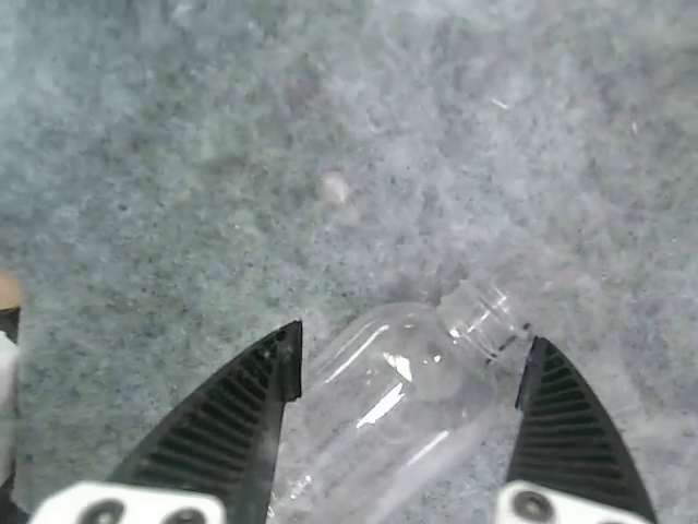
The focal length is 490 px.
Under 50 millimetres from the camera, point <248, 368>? nope
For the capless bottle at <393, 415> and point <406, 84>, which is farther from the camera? the capless bottle at <393, 415>
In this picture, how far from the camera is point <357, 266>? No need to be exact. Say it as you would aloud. one hundred thirty-eight millimetres
